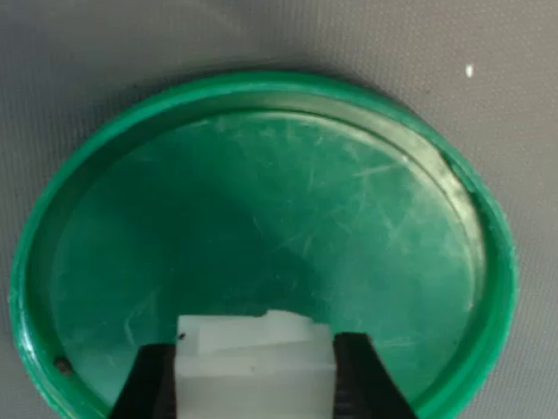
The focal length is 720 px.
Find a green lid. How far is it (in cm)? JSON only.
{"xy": [315, 221], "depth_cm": 12.5}
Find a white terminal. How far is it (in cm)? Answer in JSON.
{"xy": [251, 399], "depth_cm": 11.1}
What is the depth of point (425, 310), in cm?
13.4
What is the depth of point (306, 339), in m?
0.116
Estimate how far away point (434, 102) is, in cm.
11.8
